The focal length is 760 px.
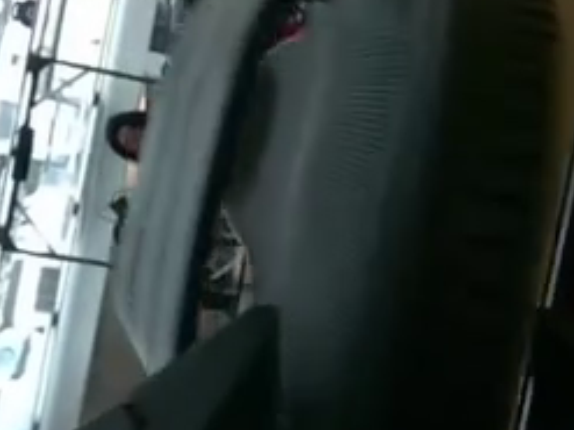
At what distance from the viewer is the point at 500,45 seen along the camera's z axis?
8.6cm

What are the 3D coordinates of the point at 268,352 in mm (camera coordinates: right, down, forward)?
(-2, 17, 92)

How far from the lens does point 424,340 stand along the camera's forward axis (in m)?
0.081

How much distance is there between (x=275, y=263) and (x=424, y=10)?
0.160 feet

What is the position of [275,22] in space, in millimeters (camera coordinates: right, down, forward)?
(-2, -32, 127)

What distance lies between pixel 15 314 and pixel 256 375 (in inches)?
181.90

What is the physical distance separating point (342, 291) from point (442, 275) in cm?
1.4

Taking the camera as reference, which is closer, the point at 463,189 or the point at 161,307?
the point at 463,189

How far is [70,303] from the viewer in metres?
4.413

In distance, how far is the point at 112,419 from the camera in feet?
0.236

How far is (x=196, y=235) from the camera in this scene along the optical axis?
133 mm

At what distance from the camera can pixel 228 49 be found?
131 millimetres

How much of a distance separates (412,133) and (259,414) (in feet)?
0.122

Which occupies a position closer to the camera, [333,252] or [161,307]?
[333,252]

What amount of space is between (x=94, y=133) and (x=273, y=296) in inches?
166.12

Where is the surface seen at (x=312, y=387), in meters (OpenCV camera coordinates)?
(0.003, 0.021, 0.094)

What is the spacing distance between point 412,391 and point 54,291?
178.86 inches

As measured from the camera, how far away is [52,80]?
4143mm

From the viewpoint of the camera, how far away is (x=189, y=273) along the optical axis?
13.4cm

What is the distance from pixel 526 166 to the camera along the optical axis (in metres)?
0.083
